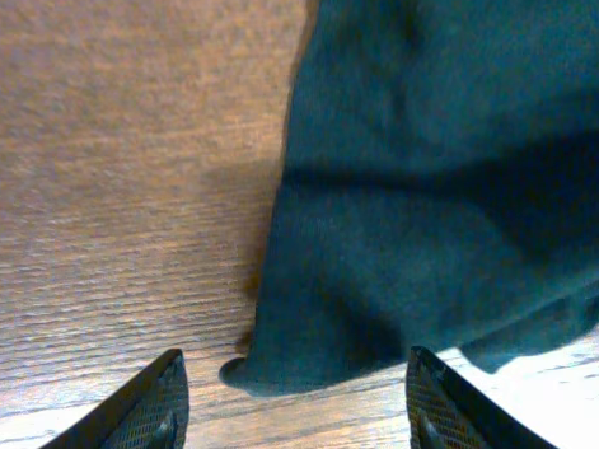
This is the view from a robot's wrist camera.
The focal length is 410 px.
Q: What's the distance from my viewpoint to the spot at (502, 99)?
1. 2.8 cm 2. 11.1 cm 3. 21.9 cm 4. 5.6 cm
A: 2.
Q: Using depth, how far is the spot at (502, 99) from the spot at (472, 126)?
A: 1.1 cm
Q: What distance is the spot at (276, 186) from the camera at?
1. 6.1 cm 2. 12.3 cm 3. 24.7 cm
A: 2.
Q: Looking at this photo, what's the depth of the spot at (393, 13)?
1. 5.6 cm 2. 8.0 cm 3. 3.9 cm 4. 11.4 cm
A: 4.
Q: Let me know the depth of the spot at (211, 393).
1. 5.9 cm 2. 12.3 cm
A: 2.
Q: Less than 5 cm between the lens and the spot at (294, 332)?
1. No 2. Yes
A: 1.
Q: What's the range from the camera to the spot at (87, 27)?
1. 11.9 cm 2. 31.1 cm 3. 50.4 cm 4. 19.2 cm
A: 1.
